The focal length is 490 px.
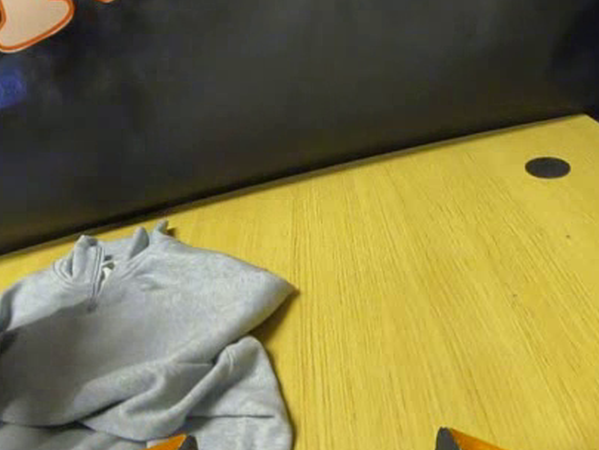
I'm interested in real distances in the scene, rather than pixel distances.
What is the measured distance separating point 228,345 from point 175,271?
0.179 m

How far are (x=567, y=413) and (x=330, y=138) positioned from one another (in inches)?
19.53

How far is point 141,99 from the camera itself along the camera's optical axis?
0.606 metres

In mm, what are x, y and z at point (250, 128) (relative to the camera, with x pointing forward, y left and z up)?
(633, 67, 150)

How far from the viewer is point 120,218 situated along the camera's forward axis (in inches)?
28.76

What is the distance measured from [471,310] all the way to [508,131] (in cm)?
39.3

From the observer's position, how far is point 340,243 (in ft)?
1.669

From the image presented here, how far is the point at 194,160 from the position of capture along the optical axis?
66.1 cm

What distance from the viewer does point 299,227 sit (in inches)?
22.21

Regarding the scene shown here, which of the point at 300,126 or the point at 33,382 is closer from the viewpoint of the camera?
the point at 33,382

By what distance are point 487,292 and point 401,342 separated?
0.296 ft

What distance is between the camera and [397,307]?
39.7 centimetres

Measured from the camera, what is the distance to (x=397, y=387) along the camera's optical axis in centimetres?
31.9

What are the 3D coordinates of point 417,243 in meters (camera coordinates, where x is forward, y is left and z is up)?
(0.467, -0.119, -0.021)

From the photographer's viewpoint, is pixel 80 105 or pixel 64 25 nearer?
pixel 64 25

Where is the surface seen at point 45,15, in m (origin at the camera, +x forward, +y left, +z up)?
(0.518, 0.343, 0.325)

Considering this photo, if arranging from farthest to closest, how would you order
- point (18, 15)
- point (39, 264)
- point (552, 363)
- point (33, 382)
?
point (39, 264), point (18, 15), point (33, 382), point (552, 363)

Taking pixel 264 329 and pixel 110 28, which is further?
pixel 110 28

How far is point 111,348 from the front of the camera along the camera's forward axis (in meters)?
0.430

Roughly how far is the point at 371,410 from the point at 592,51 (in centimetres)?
63.0

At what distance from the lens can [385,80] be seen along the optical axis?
0.592 metres

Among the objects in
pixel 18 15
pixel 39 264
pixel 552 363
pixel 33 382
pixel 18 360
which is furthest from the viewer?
pixel 39 264

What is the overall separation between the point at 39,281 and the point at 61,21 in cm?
41.2
